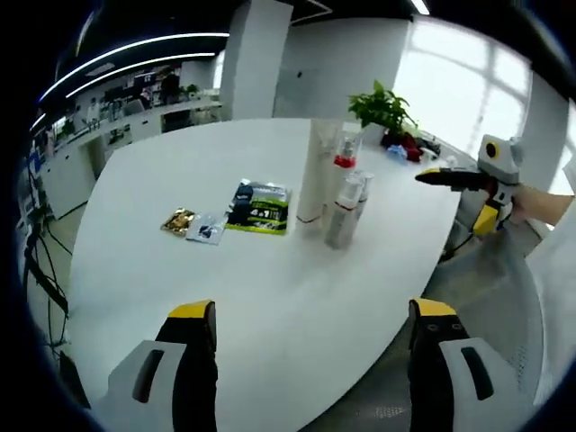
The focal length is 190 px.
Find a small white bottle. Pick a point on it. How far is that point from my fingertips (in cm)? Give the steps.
Where the fingertips would meet: pixel (302, 295), depth ≈ 12.4 cm
Small white bottle: pixel (343, 218), depth ≈ 26.8 cm
Forward = object depth − fingertip depth = 26.8 − 12.4 = 14.4 cm
Right of the fingertips ≈ 5.6 cm
Down from the fingertips ≈ -5.6 cm
Total distance = √(forward² + right² + down²) = √(14.4² + 5.6² + (-5.6)²) = 16.4 cm
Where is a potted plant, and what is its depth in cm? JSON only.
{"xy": [381, 112], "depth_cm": 81.3}
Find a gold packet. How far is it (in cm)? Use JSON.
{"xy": [178, 222], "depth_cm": 28.7}
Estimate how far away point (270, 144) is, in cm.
66.4
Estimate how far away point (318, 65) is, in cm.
224.6
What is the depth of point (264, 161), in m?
0.532
